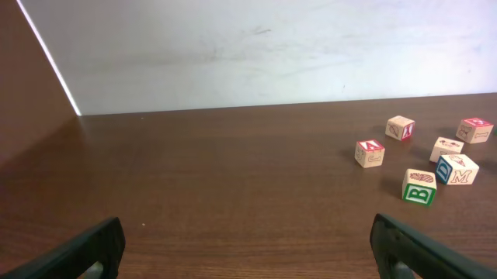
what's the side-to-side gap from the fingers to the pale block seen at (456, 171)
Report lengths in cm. right 26.7
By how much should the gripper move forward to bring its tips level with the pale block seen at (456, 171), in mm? 201
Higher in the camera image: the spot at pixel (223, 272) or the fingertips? the fingertips
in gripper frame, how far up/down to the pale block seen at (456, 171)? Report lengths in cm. down 10.5
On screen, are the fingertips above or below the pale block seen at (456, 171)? below
